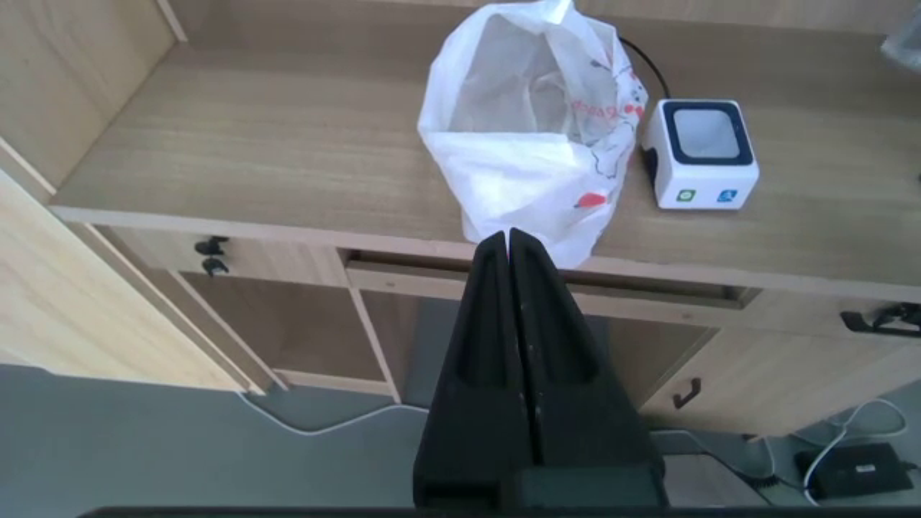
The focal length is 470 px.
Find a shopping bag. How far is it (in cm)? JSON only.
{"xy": [525, 117], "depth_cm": 53.2}
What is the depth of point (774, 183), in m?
0.531
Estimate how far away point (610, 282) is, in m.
0.544
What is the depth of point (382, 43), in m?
0.655
